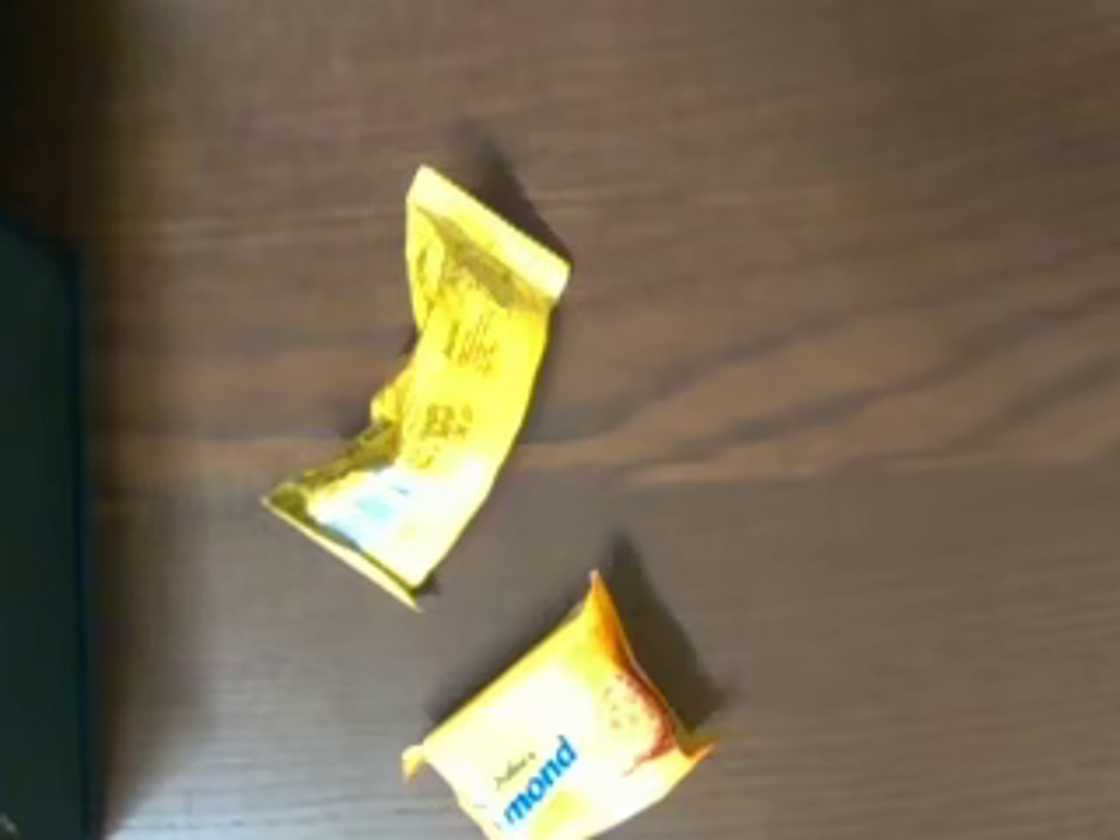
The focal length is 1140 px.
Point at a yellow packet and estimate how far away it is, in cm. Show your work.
Pixel: (386, 502)
Edge pixels: (348, 561), (505, 221)
Size in pixels = √((505 - 348)² + (561 - 221)²) = 374 px
Actual size ≈ 10.6 cm
Distance = focal length × actual size / size in pixels = 1140 × 10.6 / 374 = 32.3 cm
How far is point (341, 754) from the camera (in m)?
0.33
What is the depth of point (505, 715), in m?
0.31
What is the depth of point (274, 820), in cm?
33.2
